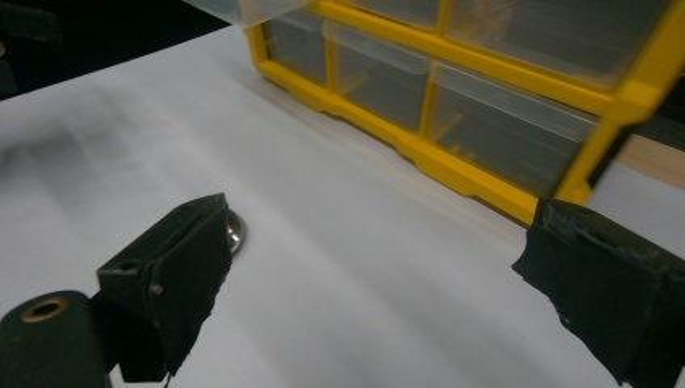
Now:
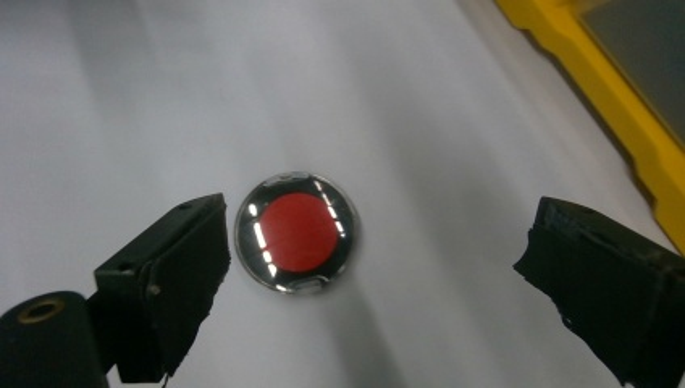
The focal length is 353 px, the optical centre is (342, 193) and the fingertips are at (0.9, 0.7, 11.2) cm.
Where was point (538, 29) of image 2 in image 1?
[327, 107]
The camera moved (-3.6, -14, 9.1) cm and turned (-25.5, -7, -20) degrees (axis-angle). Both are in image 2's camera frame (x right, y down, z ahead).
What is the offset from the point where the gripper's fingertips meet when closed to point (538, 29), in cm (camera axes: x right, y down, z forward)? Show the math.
Same point in image 1: (327, 107)
Lens distortion: small
Without the rotation = (327, 107) rotated by (25.5, 7, 20) degrees = (443, -84)
Disparity in y = -84 - 29 = -113 px
Pixels from centre = -84 - 193 = -277 px
Depth = (focal length · move down - pixels from centre · move ahead) / disparity = (353 · (-14) - (-277) · 9.1) / (-113) = (-4942 - (-2520.7)) / (-113) = -2421.3 / (-113) = 21.4 cm
Right of the camera ≈ 12.1 cm
Down from the camera ≈ -10.0 cm
Offset = (right, down, depth) - fingertips = (12.1, -10.0, 21.4) - (0.9, 0.7, 11.2) = (11.2, -10.7, 10.2) cm
Between the fingers? no
